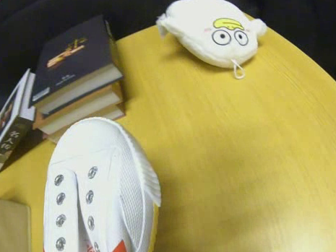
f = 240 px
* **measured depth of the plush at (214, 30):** 35.5 centimetres
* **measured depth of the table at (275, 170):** 28.3 centimetres
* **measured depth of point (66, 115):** 39.2 centimetres
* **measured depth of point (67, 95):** 36.3 centimetres
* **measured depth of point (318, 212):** 23.0 centimetres
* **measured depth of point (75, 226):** 12.9 centimetres
